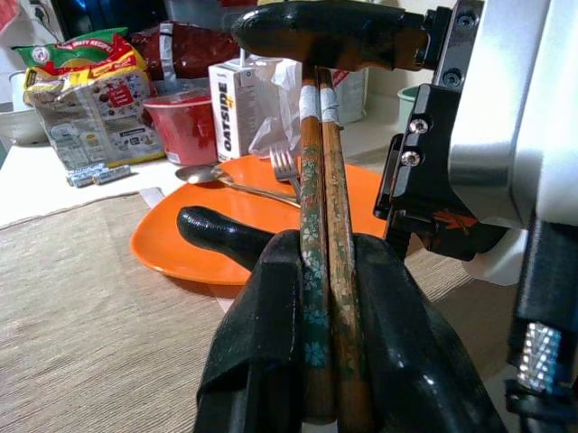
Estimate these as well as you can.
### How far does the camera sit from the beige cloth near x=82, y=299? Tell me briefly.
26.0 centimeters or so.

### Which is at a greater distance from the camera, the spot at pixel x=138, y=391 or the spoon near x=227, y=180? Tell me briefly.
It would be the spoon near x=227, y=180.

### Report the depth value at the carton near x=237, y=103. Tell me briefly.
Somewhere near 41.7 centimeters.

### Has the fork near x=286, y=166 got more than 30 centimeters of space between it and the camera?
yep

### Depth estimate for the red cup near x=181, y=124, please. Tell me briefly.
45.9 centimeters.

